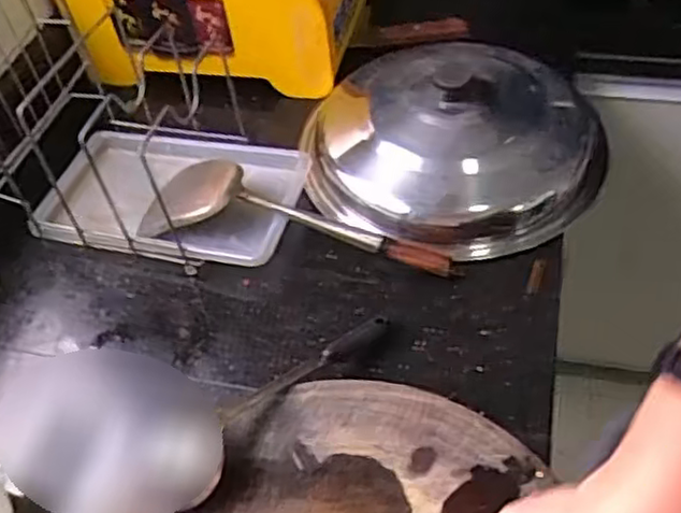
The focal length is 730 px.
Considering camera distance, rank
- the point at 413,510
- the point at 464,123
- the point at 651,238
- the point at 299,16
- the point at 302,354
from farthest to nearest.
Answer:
the point at 651,238, the point at 299,16, the point at 464,123, the point at 302,354, the point at 413,510

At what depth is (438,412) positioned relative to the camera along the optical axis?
55.4 cm

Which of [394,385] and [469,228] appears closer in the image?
[394,385]

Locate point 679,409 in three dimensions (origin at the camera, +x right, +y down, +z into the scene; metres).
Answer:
(0.165, 0.074, 0.355)

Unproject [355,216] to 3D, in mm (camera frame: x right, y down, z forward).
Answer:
(15, -41, 765)

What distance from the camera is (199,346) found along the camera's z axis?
66.6 cm

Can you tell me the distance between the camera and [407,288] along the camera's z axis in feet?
2.251

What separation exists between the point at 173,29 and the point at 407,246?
15.53 inches

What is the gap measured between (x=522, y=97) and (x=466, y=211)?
0.674 feet

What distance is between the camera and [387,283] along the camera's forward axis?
2.286 feet

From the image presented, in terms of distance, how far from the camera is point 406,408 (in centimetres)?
56.0

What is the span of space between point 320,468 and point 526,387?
0.190 metres

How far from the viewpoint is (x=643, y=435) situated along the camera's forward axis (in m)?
0.365

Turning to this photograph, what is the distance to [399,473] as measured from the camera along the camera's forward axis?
1.722 ft

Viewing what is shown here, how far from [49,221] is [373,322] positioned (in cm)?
35.4

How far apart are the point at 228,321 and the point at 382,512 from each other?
0.250 meters

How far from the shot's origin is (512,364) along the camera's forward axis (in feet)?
2.048

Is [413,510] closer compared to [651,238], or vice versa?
[413,510]

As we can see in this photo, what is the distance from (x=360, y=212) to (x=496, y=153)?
0.150 meters

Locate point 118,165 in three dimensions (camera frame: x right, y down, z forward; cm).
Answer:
(-24.7, -10.2, 82.0)

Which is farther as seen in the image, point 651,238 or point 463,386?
point 651,238

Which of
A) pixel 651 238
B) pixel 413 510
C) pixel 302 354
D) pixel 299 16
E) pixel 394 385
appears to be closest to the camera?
pixel 413 510

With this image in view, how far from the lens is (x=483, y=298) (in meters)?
0.671
